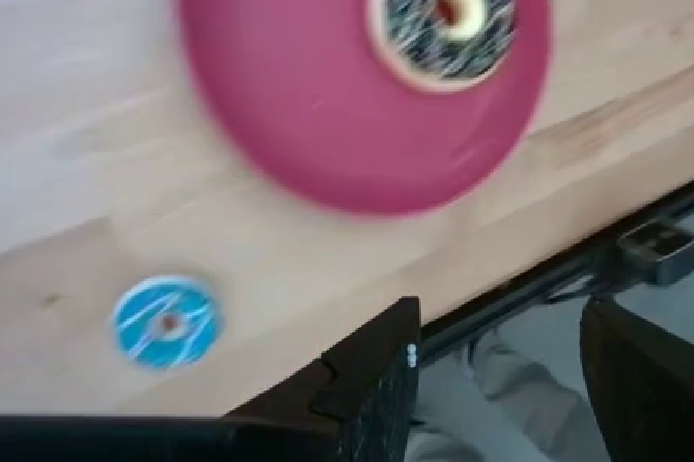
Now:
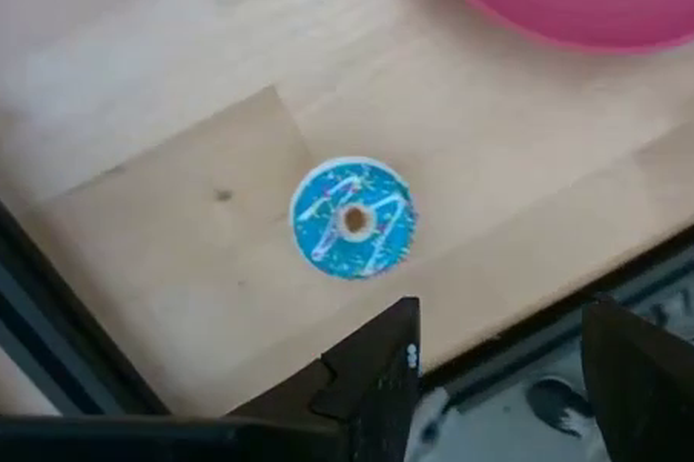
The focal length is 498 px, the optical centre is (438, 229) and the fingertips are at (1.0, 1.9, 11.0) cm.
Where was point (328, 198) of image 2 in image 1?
[149, 309]
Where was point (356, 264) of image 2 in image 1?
[168, 358]
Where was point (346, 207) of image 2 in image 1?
[163, 315]
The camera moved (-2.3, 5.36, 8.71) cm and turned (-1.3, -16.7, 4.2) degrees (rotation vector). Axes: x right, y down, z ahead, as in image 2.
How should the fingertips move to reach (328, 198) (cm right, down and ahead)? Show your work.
Match in image 1: (149, 309)
Lens distortion: small
Without the rotation = (149, 309) rotated by (1.3, 16.7, -4.2) degrees = (325, 303)
Shift in y = 303 - 198 = 105 px
Pixels from centre = 303 - 229 = 74 px
Depth = (focal length × move down - pixels from centre × move ahead) / shift = (498 × 5.36 - 74 × 8.71) / 105 = (2669.28 - 644.54) / 105 = 2024.74 / 105 = 19.3 cm
Right of the camera = (x - centre x) × depth / focal length = (328 - 438) × 19.3 / 498 = -4.3 cm
Down from the camera = (y - centre y) × depth / focal length = (198 - 229) × 19.3 / 498 = -1.2 cm
Offset = (right, down, depth) - fingertips = (-4.3, -1.2, 19.3) - (1.0, 1.9, 11.0) = (-5.3, -3.1, 8.3) cm
Between the fingers? no
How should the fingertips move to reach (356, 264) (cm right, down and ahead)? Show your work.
Match in image 1: (168, 358)
Lens distortion: small
Without the rotation = (168, 358) rotated by (1.3, 16.7, -4.2) degrees = (343, 346)
Shift in y = 346 - 264 = 82 px
Pixels from centre = 346 - 229 = 117 px
Depth = (focal length × move down - pixels from centre × move ahead) / shift = (498 × 5.36 - 117 × 8.71) / 82 = (2669.28 - 1019.07) / 82 = 1650.21 / 82 = 20.1 cm
Right of the camera = (x - centre x) × depth / focal length = (356 - 438) × 20.1 / 498 = -3.3 cm
Down from the camera = (y - centre y) × depth / focal length = (264 - 229) × 20.1 / 498 = 1.4 cm
Offset = (right, down, depth) - fingertips = (-3.3, 1.4, 20.1) - (1.0, 1.9, 11.0) = (-4.3, -0.5, 9.1) cm
Between the fingers? no
